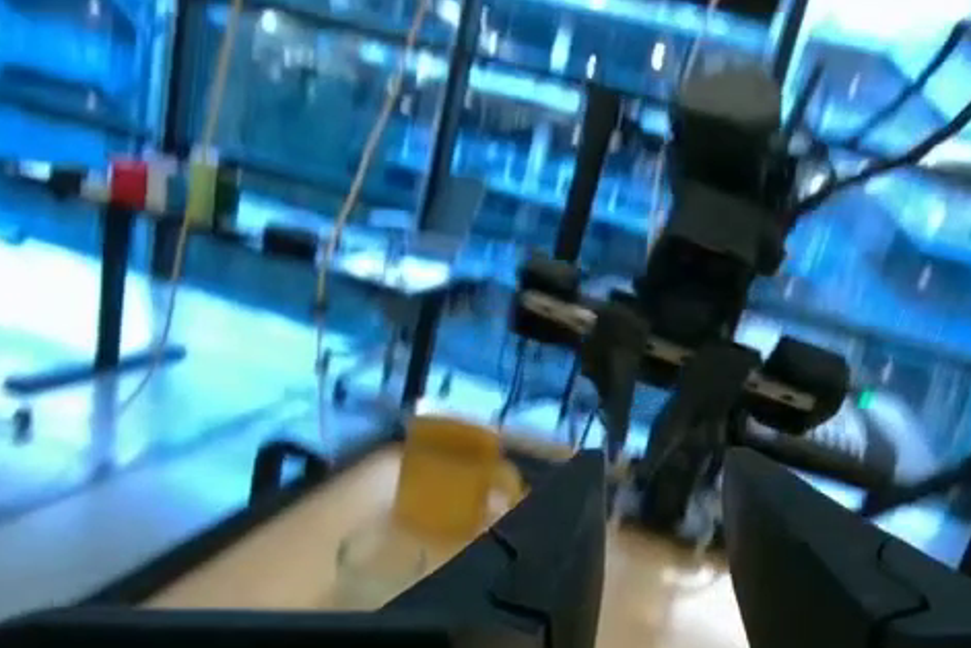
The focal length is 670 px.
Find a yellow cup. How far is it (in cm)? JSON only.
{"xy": [454, 471], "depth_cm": 66.5}
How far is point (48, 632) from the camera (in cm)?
3.5
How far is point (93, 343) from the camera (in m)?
3.021
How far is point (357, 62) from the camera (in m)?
3.599
